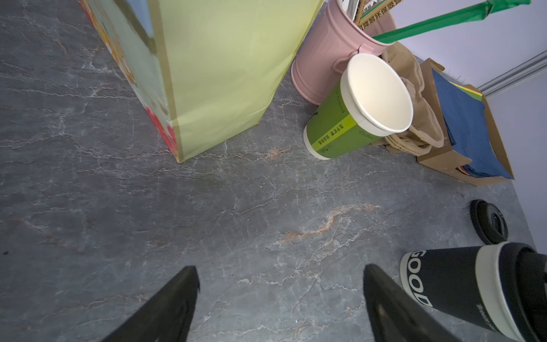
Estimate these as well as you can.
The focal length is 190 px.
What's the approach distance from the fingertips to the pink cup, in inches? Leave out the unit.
7.9
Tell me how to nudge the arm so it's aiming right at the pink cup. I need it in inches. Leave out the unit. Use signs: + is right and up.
[2.9, 4.4]
